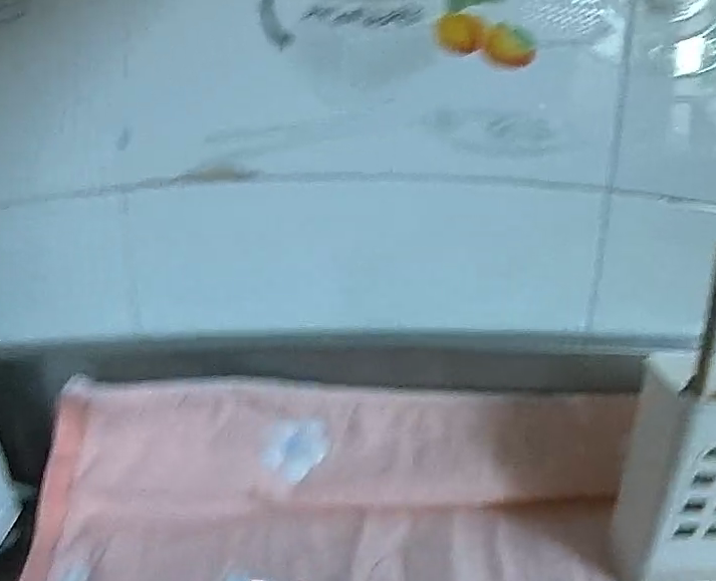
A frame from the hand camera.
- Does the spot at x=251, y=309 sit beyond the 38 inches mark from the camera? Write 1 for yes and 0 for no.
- 0
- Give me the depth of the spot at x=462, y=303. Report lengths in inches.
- The depth is 16.9 inches.
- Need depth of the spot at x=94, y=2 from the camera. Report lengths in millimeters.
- I'd estimate 364 millimeters.
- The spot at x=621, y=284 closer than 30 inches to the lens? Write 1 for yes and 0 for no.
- 1
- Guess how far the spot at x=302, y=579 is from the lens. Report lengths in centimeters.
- About 35.1 centimeters.
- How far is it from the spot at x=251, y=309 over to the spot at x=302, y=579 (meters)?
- I'd say 0.186 meters.
